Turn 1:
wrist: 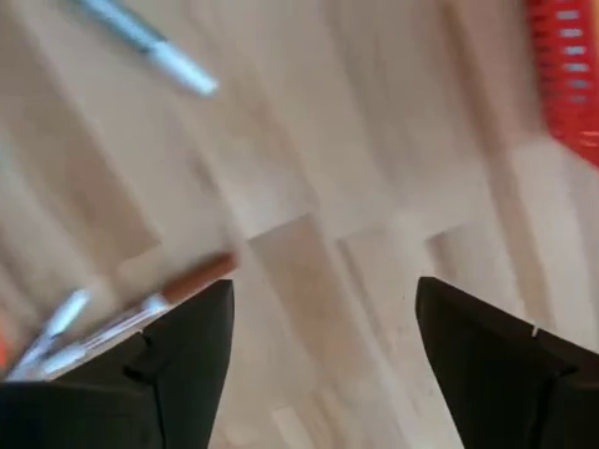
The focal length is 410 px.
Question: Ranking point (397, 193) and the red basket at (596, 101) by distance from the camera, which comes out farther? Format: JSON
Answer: {"estimate": "point (397, 193)"}

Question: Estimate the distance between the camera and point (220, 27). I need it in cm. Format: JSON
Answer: {"estimate_cm": 19}

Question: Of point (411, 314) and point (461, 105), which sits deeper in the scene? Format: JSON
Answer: {"estimate": "point (411, 314)"}

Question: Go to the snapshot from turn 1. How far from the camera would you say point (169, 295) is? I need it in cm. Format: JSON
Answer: {"estimate_cm": 23}

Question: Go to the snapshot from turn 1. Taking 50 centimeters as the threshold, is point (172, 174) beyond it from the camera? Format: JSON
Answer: {"estimate": false}

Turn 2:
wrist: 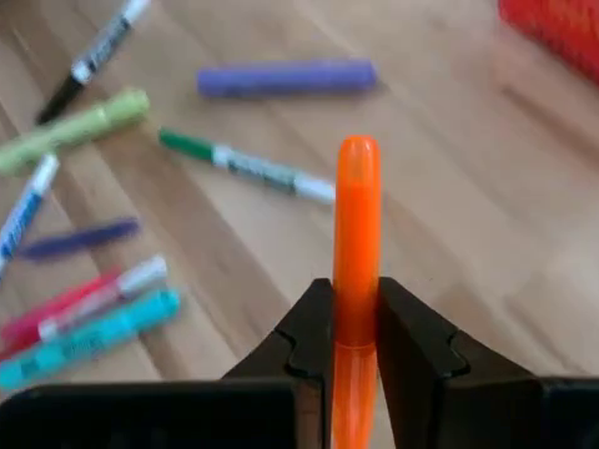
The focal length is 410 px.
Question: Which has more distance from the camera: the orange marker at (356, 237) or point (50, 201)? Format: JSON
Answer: {"estimate": "point (50, 201)"}

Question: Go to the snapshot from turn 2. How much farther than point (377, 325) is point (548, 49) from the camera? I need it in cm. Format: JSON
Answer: {"estimate_cm": 15}

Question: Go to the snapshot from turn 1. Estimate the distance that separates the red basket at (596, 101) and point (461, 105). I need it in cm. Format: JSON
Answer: {"estimate_cm": 6}

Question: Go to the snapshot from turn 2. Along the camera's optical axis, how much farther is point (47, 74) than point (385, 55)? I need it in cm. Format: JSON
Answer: {"estimate_cm": 7}

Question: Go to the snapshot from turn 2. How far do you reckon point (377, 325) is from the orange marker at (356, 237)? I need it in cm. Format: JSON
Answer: {"estimate_cm": 2}

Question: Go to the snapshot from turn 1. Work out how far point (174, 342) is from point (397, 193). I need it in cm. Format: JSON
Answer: {"estimate_cm": 18}

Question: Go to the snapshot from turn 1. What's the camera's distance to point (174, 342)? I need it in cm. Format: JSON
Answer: {"estimate_cm": 7}

